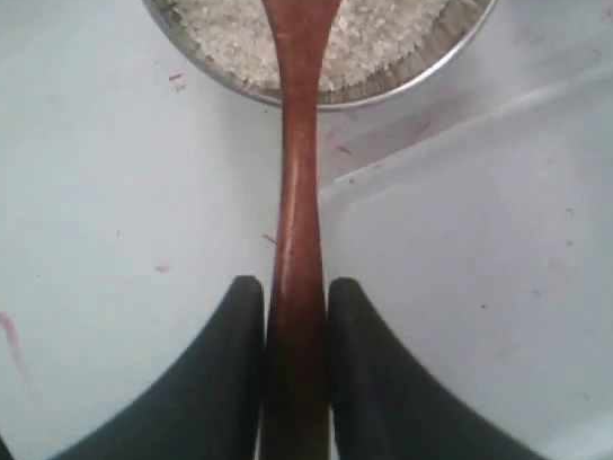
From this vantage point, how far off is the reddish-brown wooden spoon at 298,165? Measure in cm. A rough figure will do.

11 cm

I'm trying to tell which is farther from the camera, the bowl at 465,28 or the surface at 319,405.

the bowl at 465,28

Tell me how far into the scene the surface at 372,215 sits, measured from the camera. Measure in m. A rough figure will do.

0.27 m

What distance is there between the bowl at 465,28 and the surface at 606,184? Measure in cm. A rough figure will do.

13 cm

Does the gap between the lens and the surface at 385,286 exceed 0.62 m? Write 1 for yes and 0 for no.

0

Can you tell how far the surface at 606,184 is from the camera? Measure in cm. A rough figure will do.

28 cm

